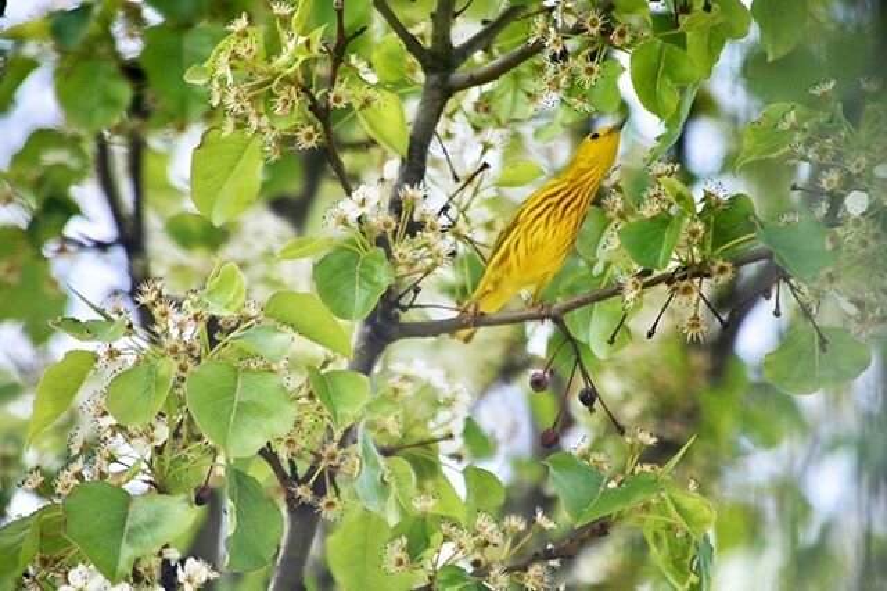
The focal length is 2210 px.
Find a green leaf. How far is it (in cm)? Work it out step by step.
Pixel: (122, 525)
Edge pixels: (65, 526), (190, 523)
Size in the image = √((190 - 65)² + (526 - 523)²) = 125 px
Physical size ≈ 5.3 cm
Distance from the camera = focal length × physical size / size in the image = 2210 × 5.3 / 125 = 93.7 cm
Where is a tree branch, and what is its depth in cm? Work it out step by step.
Pixel: (546, 312)
Edge pixels: (391, 337), (771, 254)
Size in the image = √((771 - 391)² + (337 - 254)²) = 389 px
Physical size ≈ 18.2 cm
Distance from the camera = focal length × physical size / size in the image = 2210 × 18.2 / 389 = 103.4 cm
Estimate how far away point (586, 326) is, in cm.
108.4
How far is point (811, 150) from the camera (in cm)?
96.1
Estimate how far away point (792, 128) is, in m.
0.980
